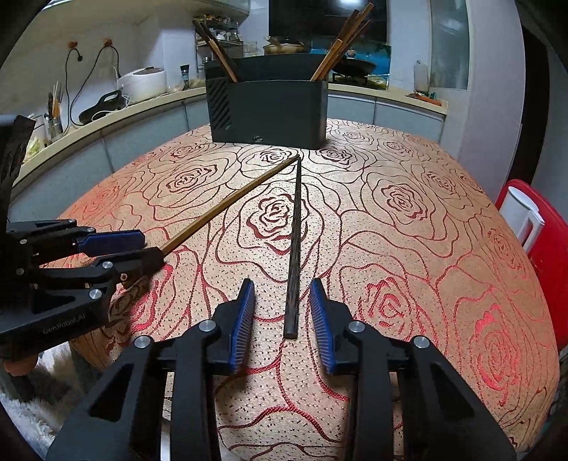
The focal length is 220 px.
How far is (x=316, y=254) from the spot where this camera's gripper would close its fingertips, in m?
0.042

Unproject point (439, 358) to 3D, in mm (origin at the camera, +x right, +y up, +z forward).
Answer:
(55, -44, 52)

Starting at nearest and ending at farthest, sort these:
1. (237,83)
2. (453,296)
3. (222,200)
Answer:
(453,296) → (222,200) → (237,83)

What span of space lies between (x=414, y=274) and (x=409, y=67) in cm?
171.9

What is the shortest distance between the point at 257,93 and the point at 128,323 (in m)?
0.345

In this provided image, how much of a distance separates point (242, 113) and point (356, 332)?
0.366 meters

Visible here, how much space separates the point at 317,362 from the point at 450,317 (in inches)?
3.78

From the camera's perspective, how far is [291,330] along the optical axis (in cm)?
10.7

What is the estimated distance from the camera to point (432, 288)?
0.416 ft

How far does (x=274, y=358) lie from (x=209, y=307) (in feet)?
0.163

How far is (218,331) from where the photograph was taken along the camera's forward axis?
76 mm

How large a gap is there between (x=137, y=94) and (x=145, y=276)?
1.217 m

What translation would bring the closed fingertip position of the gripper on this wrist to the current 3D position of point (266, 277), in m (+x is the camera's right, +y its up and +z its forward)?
(-0.012, 0.007, 0.011)

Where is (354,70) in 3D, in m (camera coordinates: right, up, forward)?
(0.424, 0.956, 0.975)

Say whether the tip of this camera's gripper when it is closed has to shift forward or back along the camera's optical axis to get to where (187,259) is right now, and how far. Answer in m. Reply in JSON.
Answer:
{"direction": "forward", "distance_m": 0.023}

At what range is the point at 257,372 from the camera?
9.1 centimetres

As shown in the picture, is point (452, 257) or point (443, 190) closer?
point (452, 257)

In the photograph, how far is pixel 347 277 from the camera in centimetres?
13.9

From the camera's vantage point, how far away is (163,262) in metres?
0.149

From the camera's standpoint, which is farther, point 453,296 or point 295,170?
point 295,170

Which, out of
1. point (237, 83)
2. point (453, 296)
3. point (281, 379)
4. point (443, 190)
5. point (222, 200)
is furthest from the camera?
point (237, 83)

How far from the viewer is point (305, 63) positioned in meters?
0.276

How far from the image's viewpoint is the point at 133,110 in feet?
1.853

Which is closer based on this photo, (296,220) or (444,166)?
(296,220)

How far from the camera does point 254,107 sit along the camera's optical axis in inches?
12.43

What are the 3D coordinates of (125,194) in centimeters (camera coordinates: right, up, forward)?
(-21.1, 5.0, 23.5)

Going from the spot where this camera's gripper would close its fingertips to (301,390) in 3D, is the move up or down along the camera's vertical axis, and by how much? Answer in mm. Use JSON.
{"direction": "down", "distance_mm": 39}
